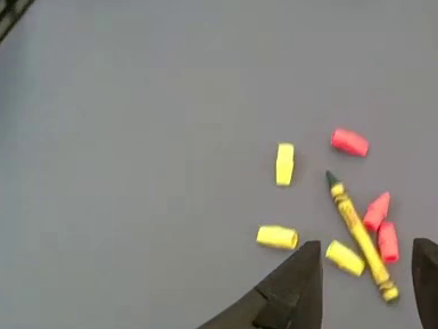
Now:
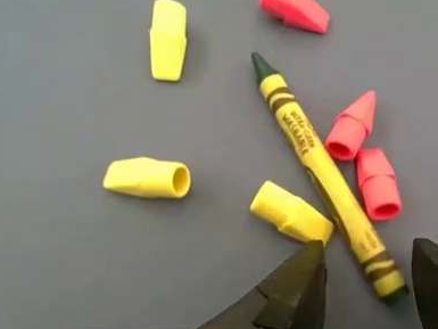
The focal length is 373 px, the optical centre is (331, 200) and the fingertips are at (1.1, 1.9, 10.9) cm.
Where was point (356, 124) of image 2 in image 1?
[378, 212]
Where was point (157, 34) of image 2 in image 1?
[279, 163]
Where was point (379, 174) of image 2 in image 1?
[388, 238]
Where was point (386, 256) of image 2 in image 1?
[389, 280]
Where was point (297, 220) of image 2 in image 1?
[347, 262]
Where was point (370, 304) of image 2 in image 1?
[381, 305]
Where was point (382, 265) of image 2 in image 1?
[388, 285]
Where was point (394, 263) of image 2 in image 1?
[393, 283]
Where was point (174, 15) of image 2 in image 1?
[288, 152]
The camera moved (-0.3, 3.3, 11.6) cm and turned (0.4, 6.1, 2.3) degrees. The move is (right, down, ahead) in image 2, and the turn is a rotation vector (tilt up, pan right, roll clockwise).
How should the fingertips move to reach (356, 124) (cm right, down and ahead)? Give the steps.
Match in image 1: (378, 212)
Lens distortion: small
Corrected for the turn = (378, 212) rotated by (-0.4, -6.1, -2.3) degrees = (339, 213)
Disparity in y = 213 - 124 = 89 px
Pixels from centre = 213 - 200 = 13 px
Depth = (focal length * move down - pixels from centre * move ahead) / disparity = (373 * 3.3 - 13 * 11.6) / 89 = (1230.9 - 150.8) / 89 = 1080.1 / 89 = 12.1 cm
Right of the camera = (x - centre x) * depth / focal length = (356 - 331) * 12.1 / 373 = 0.8 cm
Down from the camera = (y - centre y) * depth / focal length = (124 - 200) * 12.1 / 373 = -2.5 cm
From the fingertips = (right, down, depth) - fingertips = (0.8, -2.5, 12.1) - (1.1, 1.9, 10.9) = (-0.3, -4.4, 1.2) cm
Between the fingers? no
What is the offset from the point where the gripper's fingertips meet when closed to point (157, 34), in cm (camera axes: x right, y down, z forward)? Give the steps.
Match in image 1: (279, 163)
Lens distortion: small
Corrected for the turn = (279, 163) rotated by (-0.4, -6.1, -2.3) degrees = (236, 168)
Disparity in y = 168 - 34 = 134 px
Pixels from centre = 168 - 200 = -32 px
Depth = (focal length * move down - pixels from centre * move ahead) / disparity = (373 * 3.3 - (-32) * 11.6) / 134 = (1230.9 - (-371.2)) / 134 = 1602.1 / 134 = 12.0 cm
Right of the camera = (x - centre x) * depth / focal length = (157 - 331) * 12.0 / 373 = -5.6 cm
Down from the camera = (y - centre y) * depth / focal length = (34 - 200) * 12.0 / 373 = -5.3 cm
From the fingertips = (right, down, depth) - fingertips = (-5.6, -5.3, 12.0) - (1.1, 1.9, 10.9) = (-6.7, -7.2, 1.1) cm
Between the fingers? no
